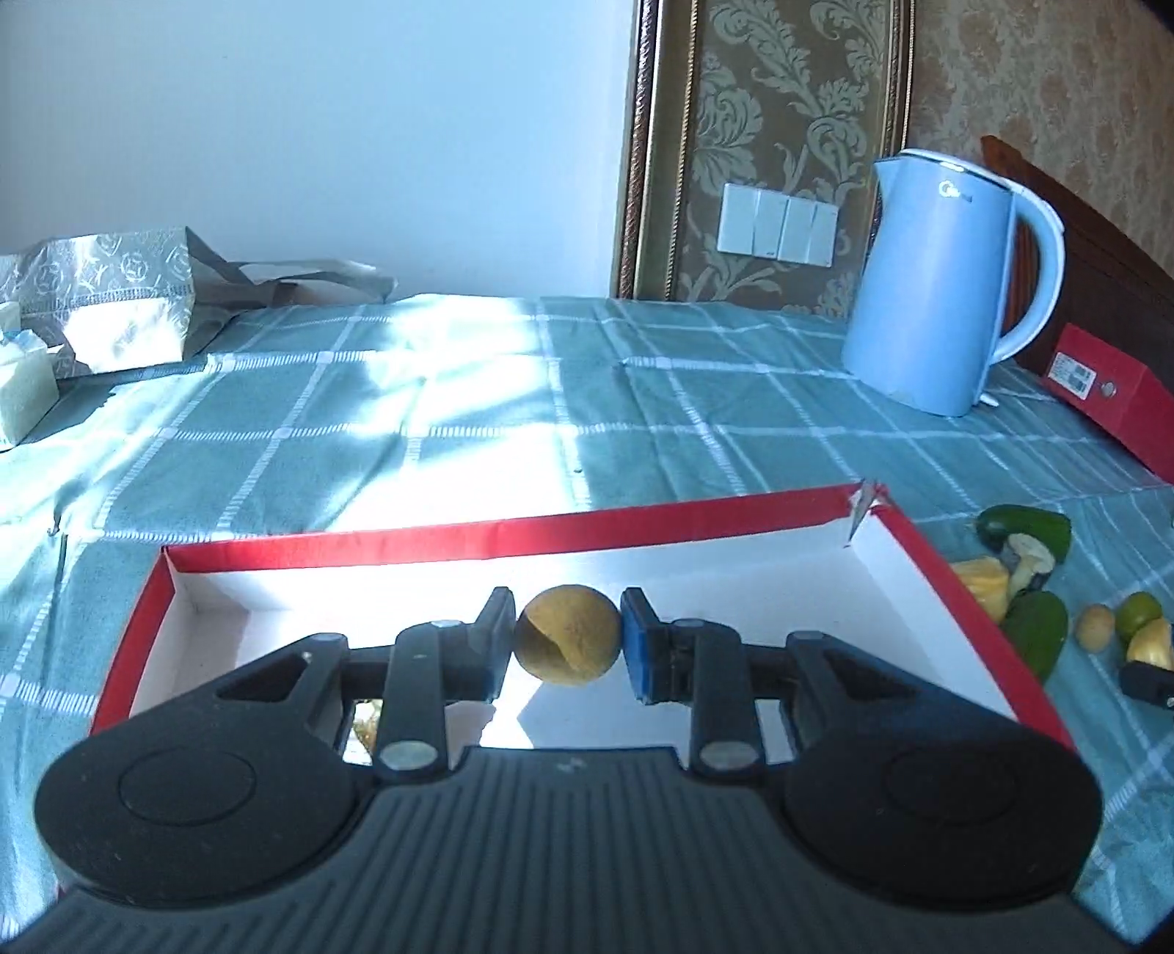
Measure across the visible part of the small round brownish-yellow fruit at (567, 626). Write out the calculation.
Real size ~ 2.6 cm
Edge pixels: (565, 684), (570, 584)
Apparent size = sqrt((570 - 565)**2 + (684 - 584)**2) = 100 px
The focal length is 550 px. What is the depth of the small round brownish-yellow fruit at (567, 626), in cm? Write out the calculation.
Depth = focal length * real size / apparent size = 550 * 2.6 / 100 = 14.3 cm
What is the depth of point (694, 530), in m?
0.23
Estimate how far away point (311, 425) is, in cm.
31.9
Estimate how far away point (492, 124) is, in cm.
54.2
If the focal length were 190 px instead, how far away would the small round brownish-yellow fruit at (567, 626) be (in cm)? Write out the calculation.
Depth = focal length * real size / apparent size = 190 * 2.6 / 100 = 4.9 cm
